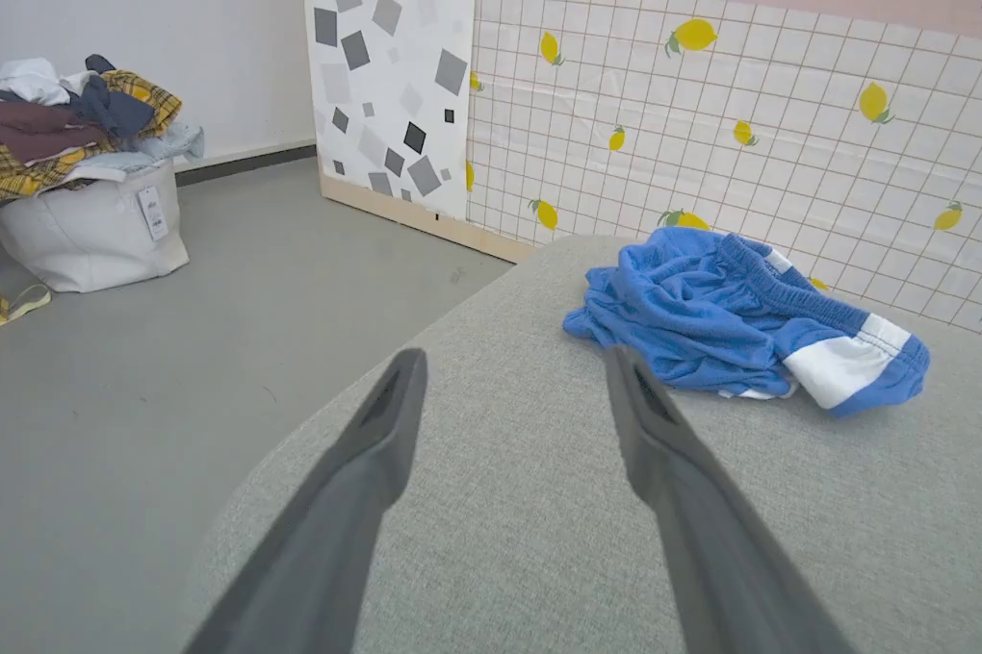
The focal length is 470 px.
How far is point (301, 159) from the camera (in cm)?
188.8
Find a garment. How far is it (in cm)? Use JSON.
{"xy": [707, 301], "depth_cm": 30.1}
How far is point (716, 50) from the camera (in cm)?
81.4
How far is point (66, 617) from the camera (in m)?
0.50
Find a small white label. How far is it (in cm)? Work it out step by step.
Pixel: (150, 205)
Endpoints: (145, 188), (162, 238)
Span in the image = sqrt((162 - 145)**2 + (238 - 188)**2) = 53 px
Actual span ~ 10.9 cm
Distance from the camera = focal length * actual span / span in the image = 470 * 10.9 / 53 = 96.7 cm
